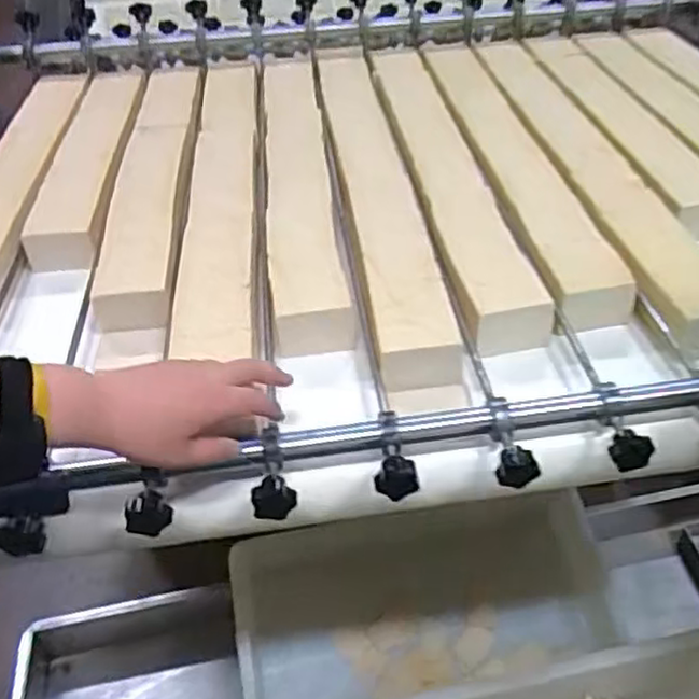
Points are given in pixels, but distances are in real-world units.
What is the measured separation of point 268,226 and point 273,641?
36.53 inches

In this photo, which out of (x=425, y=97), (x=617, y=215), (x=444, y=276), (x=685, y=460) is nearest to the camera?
(x=685, y=460)

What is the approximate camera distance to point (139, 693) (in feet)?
4.912

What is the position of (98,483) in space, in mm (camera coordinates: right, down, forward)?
(-205, 109, 633)

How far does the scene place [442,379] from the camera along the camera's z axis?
2.359 ft

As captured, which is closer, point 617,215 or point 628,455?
point 628,455

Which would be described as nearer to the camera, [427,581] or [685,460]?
[685,460]

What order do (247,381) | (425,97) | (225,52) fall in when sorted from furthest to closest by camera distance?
(225,52)
(425,97)
(247,381)

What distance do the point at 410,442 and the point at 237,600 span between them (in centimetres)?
91.3

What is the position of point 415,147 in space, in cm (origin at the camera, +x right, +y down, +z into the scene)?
(9.8, -30.2, 111.1)

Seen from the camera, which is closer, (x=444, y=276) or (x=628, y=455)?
(x=628, y=455)

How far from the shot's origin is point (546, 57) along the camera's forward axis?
1258 millimetres

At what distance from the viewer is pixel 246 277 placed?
811 millimetres

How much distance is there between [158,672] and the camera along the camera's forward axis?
1.507 meters

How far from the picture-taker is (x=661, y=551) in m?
1.608

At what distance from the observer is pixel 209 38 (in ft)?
4.234

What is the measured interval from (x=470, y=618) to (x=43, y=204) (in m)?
1.050

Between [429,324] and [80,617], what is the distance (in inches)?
44.79

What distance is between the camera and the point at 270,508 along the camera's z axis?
0.598m

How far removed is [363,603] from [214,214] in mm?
850

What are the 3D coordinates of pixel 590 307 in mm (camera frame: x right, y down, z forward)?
(246, -43, 761)

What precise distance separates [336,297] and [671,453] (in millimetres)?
348

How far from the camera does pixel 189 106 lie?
3.658ft
